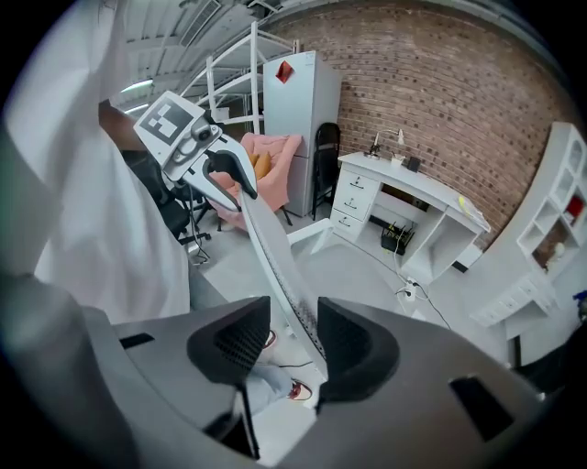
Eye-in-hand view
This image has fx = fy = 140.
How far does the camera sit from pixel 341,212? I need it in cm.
125.7 cm
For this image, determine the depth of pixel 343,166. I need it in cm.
101.5 cm
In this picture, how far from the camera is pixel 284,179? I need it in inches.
43.9 in
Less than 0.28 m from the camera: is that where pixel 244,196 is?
Yes
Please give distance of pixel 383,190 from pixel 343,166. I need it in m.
0.662 m
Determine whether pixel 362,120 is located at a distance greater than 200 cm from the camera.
No
